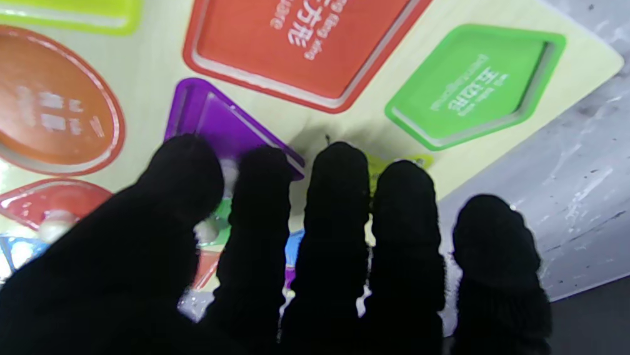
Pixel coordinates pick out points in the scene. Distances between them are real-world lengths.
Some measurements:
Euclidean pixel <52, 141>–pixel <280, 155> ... 7.3 cm
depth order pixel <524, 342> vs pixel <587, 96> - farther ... pixel <587, 96>
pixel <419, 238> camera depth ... 10.6 cm
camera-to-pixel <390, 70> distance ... 9.9 cm
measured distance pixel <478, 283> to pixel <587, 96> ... 8.1 cm
